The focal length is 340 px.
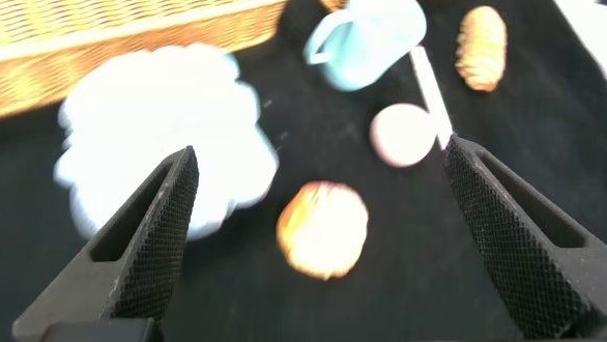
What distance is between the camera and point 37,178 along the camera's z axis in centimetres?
24.0

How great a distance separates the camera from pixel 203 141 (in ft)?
0.665

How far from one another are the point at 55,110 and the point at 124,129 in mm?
121

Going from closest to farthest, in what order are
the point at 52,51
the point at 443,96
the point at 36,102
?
the point at 52,51, the point at 36,102, the point at 443,96

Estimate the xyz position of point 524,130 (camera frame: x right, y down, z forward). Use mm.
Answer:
(322, -60, 491)

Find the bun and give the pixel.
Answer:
(324, 227)

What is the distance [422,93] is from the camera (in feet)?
1.391

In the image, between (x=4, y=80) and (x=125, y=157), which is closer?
(x=125, y=157)

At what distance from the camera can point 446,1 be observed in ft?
1.741

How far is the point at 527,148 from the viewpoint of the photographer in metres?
0.480

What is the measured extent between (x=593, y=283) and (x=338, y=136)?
29.4 centimetres

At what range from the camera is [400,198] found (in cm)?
36.1

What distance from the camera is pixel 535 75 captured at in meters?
0.553

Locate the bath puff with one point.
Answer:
(165, 123)

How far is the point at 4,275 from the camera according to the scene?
216 millimetres

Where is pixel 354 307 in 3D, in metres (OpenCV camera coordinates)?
(0.045, 0.121, 0.301)

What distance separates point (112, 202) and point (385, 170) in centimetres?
26.6

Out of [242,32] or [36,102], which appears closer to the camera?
[36,102]

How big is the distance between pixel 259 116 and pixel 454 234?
0.810 feet
